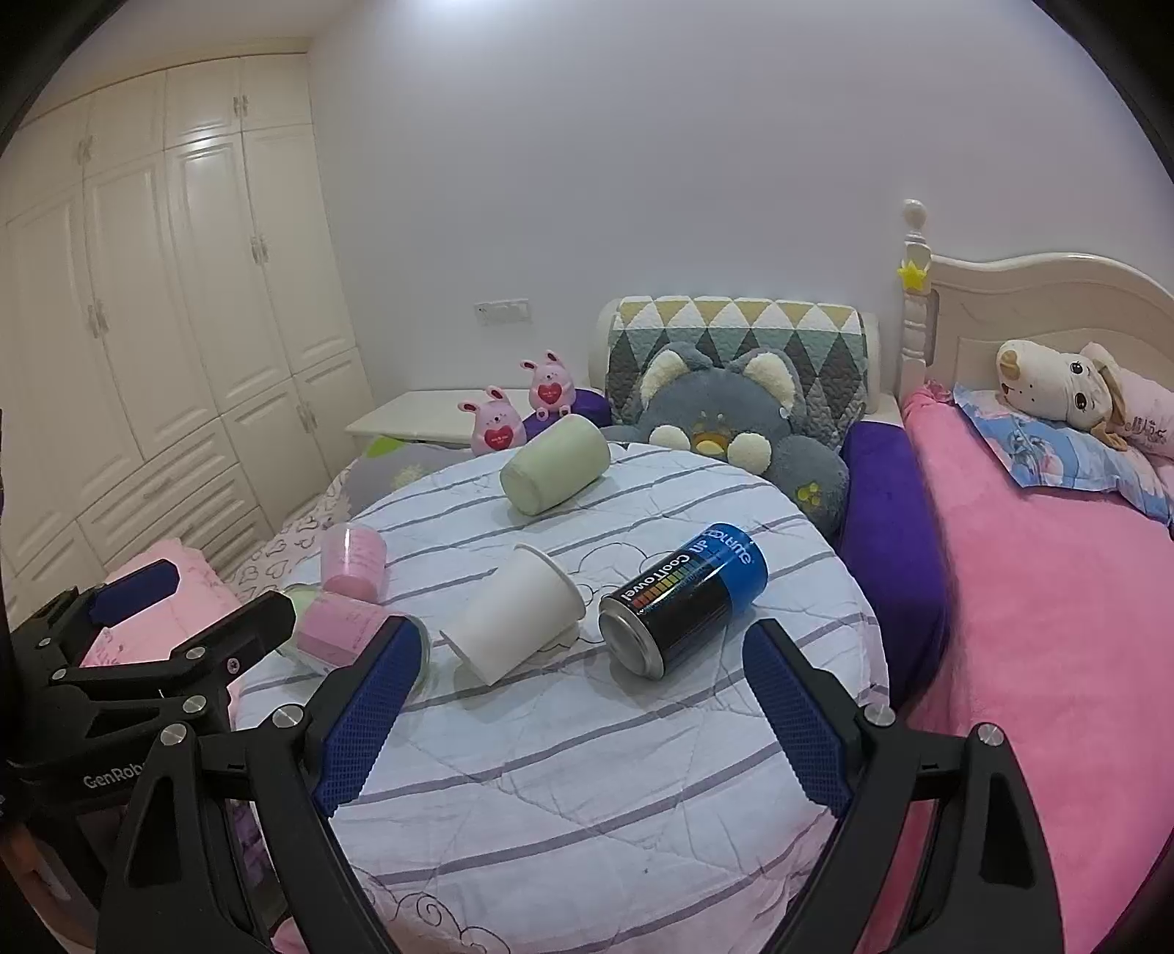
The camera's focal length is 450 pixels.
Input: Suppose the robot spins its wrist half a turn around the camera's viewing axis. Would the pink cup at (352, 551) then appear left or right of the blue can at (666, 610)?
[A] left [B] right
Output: [B]
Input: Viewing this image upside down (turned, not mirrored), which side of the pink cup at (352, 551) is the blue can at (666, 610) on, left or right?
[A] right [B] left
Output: [B]
